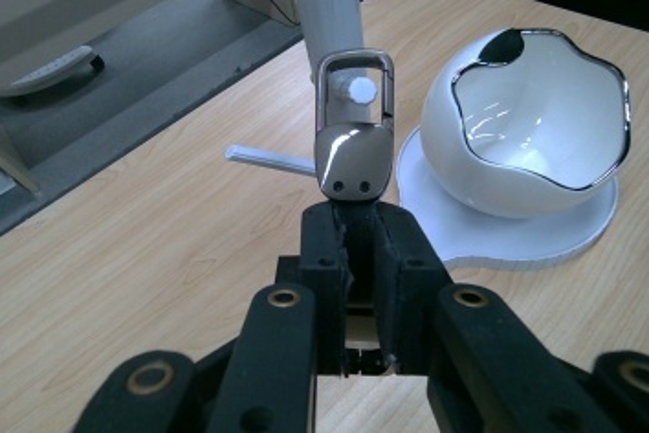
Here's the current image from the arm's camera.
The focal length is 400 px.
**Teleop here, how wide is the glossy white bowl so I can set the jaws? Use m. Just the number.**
0.133

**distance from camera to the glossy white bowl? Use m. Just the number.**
0.315

